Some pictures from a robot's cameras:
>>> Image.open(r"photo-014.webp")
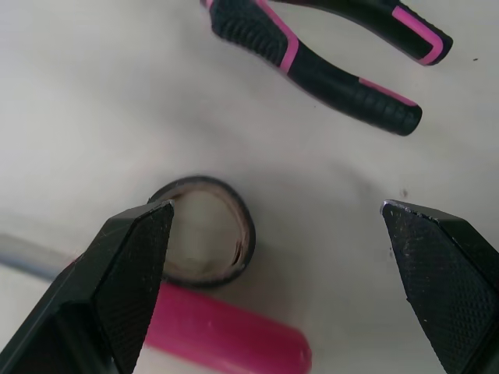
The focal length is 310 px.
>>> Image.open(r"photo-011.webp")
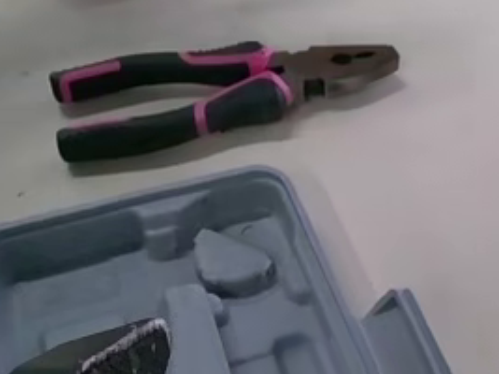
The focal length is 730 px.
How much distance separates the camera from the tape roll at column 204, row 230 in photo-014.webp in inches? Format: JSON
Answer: {"estimate_in": 4.5}
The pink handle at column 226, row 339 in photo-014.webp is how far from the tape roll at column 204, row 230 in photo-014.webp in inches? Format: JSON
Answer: {"estimate_in": 1.5}
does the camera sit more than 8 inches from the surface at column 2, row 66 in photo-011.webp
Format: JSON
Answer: {"estimate": true}
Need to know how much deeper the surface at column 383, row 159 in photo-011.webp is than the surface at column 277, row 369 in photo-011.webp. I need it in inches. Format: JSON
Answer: {"estimate_in": 2.7}
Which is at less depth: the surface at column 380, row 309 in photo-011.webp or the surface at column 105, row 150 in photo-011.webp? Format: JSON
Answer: {"estimate": "surface at column 380, row 309 in photo-011.webp"}
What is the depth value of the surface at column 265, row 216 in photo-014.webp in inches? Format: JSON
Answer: {"estimate_in": 4.6}
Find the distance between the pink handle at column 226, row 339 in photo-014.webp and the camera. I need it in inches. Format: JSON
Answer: {"estimate_in": 3.7}
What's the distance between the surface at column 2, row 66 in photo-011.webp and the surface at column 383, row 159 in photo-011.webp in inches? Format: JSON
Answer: {"estimate_in": 7.3}
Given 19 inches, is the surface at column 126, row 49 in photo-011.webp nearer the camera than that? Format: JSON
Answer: {"estimate": true}
